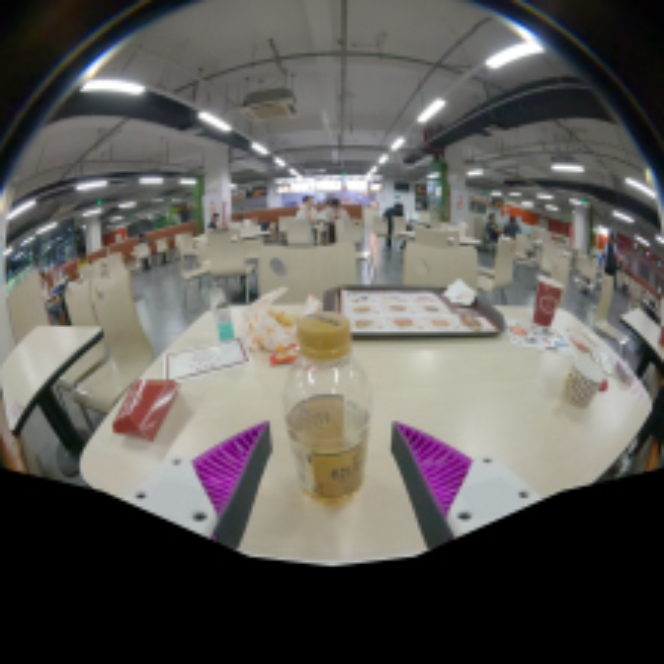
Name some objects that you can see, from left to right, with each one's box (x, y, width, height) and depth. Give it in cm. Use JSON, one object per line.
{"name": "red food box", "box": [113, 379, 65, 63], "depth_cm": 27.1}
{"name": "beige chair", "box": [154, 237, 15, 27], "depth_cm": 518.6}
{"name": "beige chair", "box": [208, 231, 47, 71], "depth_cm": 225.6}
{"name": "small teal bottle", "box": [210, 288, 24, 53], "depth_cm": 47.3}
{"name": "crumpled food wrapper", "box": [243, 288, 80, 65], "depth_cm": 45.5}
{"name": "beige chair", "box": [258, 243, 98, 62], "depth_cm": 88.1}
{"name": "beige chair", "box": [282, 219, 32, 27], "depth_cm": 367.0}
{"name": "plastic bottle", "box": [285, 311, 89, 190], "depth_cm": 13.9}
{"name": "beige chair", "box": [403, 243, 74, 45], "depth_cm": 86.3}
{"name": "beige chair", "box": [415, 228, 36, 21], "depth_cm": 169.8}
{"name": "crumpled white napkin", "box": [445, 279, 32, 26], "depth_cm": 65.0}
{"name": "beige chair", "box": [477, 237, 39, 68], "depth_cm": 174.1}
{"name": "red paper cup", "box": [534, 276, 29, 50], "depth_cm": 48.7}

